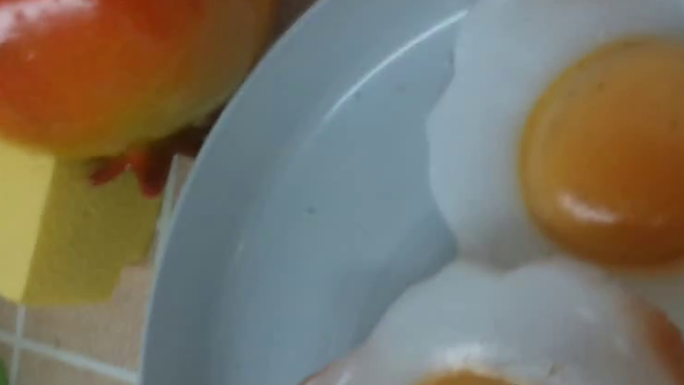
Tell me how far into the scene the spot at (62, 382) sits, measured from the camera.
232 millimeters
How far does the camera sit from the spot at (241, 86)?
179 millimeters
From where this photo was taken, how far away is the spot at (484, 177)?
156 millimeters
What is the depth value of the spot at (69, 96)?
159 millimeters
